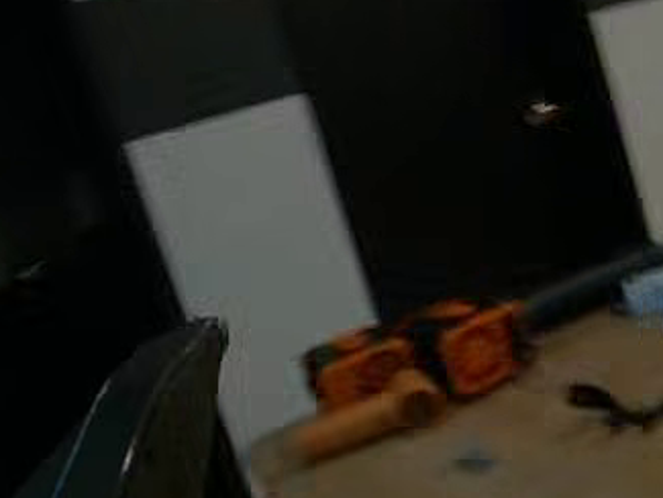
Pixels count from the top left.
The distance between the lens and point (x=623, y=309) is 85.6 cm.
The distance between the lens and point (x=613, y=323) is 83.2 cm.
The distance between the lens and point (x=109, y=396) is 9.0 cm.
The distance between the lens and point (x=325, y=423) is 75.5 cm.
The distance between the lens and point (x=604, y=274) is 87.8 cm.
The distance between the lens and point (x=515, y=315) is 78.7 cm.
